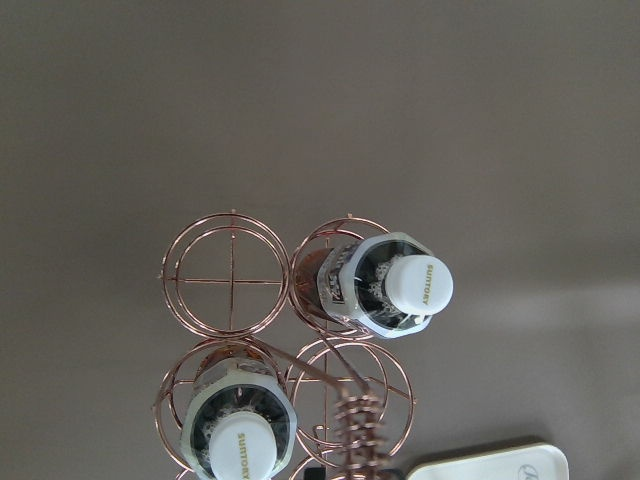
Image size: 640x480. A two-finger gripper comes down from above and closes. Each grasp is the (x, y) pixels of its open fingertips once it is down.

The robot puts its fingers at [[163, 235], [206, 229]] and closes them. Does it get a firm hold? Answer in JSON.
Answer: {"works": false, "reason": "slips"}

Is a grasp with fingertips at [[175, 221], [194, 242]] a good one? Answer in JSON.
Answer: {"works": true}

